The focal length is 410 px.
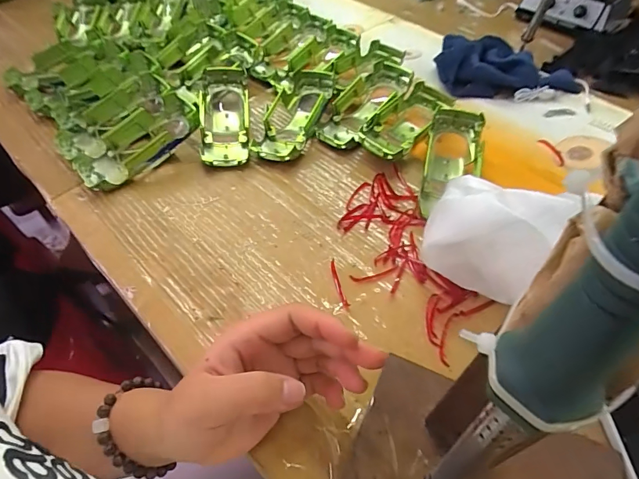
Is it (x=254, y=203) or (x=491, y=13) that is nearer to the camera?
(x=254, y=203)

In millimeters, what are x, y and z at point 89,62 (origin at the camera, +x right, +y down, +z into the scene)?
(-301, -231, 524)

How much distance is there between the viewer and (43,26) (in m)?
0.67

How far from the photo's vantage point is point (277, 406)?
205 mm

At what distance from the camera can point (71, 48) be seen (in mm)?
542

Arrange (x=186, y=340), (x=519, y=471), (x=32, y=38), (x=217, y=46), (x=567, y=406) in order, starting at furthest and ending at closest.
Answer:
(x=32, y=38), (x=217, y=46), (x=186, y=340), (x=519, y=471), (x=567, y=406)

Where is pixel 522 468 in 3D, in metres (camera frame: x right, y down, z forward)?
(0.122, 0.139, 0.250)

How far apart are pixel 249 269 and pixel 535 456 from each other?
24.1cm

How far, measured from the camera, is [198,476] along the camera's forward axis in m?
0.45

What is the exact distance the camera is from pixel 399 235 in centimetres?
37.5

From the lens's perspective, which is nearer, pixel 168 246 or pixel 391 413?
pixel 391 413

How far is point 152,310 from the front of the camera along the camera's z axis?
1.053 feet

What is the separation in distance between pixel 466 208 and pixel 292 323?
13.6 cm

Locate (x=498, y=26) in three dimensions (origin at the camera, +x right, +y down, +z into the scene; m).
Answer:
(0.301, -0.358, 0.694)

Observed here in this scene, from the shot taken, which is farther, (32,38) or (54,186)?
(32,38)

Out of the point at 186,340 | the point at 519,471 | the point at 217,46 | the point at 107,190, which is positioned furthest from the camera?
the point at 217,46

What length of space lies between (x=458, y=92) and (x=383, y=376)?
383 mm

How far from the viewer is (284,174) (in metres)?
0.43

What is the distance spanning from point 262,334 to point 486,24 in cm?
69.9

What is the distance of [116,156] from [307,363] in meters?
0.33

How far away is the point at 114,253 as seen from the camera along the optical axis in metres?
0.35

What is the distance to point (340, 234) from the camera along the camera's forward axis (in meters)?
0.37

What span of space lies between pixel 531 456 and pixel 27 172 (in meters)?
0.53
